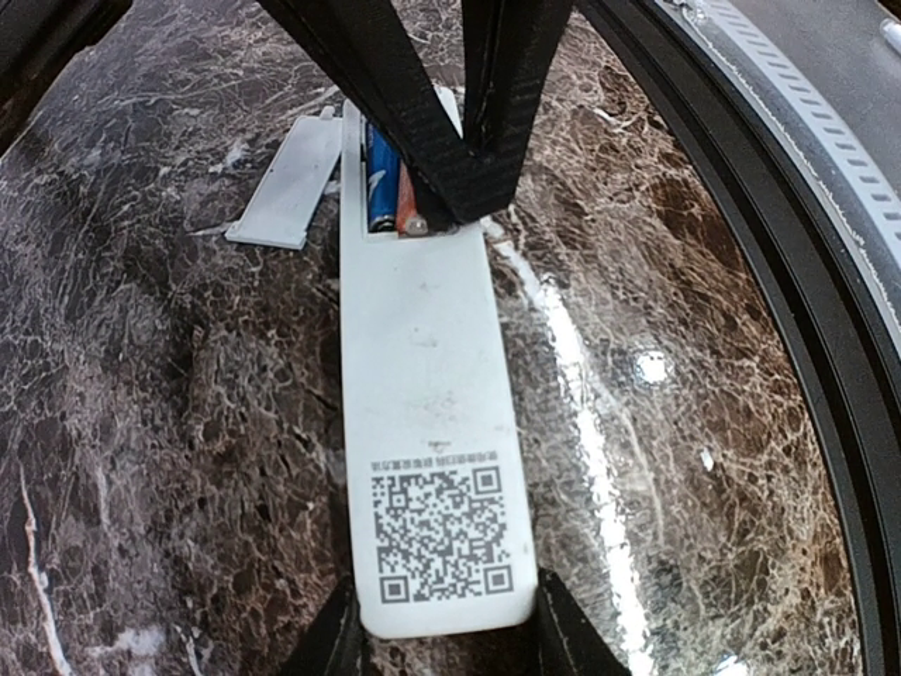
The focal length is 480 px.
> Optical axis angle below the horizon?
Approx. 64°
